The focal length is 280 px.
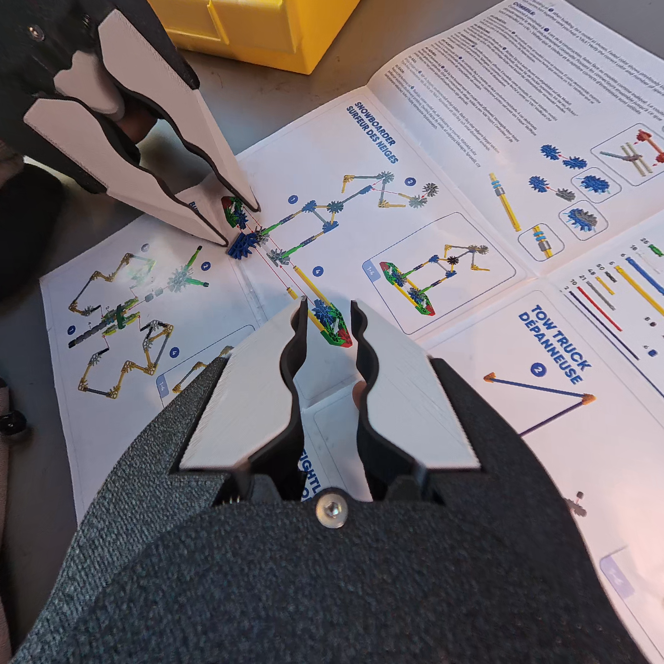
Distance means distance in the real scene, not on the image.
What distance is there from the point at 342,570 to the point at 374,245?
157mm

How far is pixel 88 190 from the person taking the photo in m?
0.22

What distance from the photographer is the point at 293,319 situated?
12.0 cm

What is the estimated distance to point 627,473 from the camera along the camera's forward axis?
119 mm

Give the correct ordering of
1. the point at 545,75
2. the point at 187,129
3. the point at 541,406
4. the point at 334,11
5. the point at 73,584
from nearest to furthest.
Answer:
the point at 73,584
the point at 541,406
the point at 187,129
the point at 545,75
the point at 334,11

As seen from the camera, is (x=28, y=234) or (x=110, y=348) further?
(x=28, y=234)

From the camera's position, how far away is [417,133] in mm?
187

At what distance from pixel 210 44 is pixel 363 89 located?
135 millimetres

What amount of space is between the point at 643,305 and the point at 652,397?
0.04m

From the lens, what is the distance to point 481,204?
0.16m

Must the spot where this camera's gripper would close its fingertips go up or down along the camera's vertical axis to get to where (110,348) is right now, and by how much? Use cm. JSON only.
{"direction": "down", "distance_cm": 2.6}

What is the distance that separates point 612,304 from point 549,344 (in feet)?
0.12

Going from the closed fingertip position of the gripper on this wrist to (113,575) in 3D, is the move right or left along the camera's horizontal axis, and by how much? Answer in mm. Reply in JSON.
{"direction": "left", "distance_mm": 37}

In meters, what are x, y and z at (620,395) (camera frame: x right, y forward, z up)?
(0.132, 0.127, -0.029)

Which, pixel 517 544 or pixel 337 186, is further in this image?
pixel 337 186

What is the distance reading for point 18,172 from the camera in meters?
0.21

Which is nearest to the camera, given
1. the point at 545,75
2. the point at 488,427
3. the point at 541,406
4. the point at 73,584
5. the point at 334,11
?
the point at 73,584

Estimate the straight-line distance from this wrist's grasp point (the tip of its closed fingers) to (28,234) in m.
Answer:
0.25

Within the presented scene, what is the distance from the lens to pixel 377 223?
174 millimetres

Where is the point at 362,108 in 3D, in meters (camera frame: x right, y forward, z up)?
(0.022, 0.201, 0.161)

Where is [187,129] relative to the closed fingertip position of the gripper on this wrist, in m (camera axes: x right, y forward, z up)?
(-0.079, 0.000, 0.096)

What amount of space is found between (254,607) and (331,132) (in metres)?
0.24

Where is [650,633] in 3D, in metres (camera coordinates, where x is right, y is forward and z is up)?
(0.121, 0.105, -0.114)

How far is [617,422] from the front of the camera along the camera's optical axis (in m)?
0.12

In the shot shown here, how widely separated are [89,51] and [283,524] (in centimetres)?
22.9

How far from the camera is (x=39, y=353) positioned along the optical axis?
0.644ft
